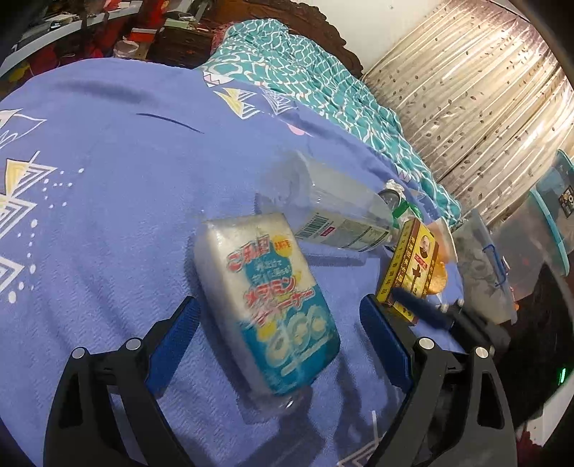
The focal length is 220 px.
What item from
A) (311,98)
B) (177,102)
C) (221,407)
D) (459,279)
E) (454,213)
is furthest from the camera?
(454,213)

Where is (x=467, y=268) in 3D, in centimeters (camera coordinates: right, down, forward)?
(68.9, 10.2, 59.7)

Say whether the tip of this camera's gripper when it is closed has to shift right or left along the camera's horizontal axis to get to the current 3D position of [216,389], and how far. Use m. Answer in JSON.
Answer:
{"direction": "left", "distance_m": 0.037}

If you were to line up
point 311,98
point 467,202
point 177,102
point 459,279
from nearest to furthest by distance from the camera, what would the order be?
1. point 177,102
2. point 459,279
3. point 311,98
4. point 467,202

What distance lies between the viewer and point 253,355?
0.319ft

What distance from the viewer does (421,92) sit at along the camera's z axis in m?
1.269

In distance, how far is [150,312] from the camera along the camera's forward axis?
0.104 metres

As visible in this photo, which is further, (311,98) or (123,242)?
(311,98)

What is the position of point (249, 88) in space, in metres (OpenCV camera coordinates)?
(-0.066, -0.311, 0.369)

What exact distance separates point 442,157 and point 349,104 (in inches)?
32.33

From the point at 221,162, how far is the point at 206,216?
69mm

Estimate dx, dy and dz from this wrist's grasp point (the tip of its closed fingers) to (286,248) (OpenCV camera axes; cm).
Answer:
(0.3, -3.1, 0.3)

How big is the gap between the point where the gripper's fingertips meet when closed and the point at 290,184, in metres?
0.082

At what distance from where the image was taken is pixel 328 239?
0.590ft

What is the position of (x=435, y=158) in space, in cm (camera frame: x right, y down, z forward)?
(115.7, -62.3, 127.1)

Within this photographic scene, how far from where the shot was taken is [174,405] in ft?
0.272

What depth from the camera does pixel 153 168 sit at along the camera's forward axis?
151 millimetres

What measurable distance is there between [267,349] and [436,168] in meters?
1.746

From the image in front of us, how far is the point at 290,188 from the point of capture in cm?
16.0

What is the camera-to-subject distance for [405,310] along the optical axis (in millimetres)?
194

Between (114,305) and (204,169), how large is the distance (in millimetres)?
136

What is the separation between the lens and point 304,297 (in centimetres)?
12.4

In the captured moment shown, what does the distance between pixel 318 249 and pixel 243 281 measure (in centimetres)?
11.6

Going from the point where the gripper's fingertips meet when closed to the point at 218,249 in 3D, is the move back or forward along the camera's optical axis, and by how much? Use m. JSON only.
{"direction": "back", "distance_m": 0.021}

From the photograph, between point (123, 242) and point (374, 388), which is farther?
point (374, 388)

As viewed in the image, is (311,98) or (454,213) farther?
(454,213)

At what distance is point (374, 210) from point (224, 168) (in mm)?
147
